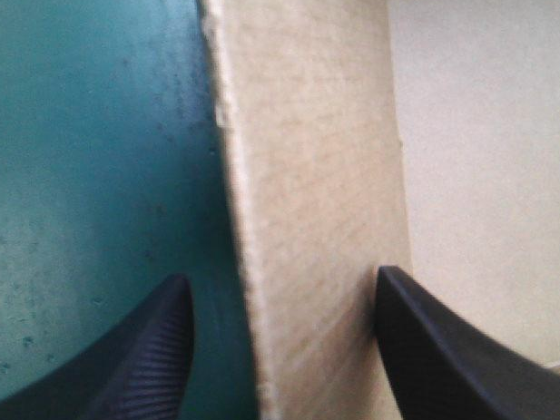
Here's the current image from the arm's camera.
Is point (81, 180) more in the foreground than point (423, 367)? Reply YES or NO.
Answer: NO
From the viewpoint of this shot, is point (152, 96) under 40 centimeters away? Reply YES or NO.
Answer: YES
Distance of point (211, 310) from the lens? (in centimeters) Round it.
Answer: 19 centimeters
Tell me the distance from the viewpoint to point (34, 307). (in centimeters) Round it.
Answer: 18 centimeters
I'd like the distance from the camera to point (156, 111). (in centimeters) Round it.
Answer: 18 centimeters
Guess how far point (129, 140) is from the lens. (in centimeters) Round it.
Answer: 18 centimeters
